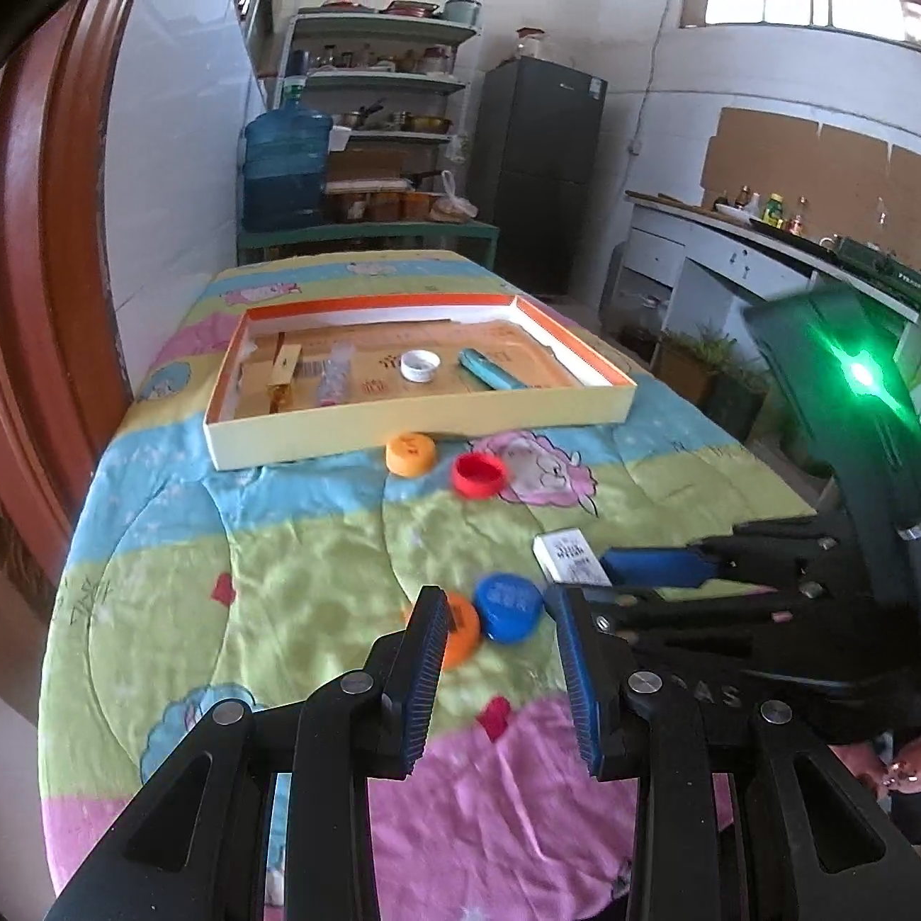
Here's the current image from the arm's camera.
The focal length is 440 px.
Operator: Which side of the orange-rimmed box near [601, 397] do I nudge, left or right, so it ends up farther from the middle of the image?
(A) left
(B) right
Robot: (A) left
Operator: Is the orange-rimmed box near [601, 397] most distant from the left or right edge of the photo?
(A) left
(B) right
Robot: (A) left
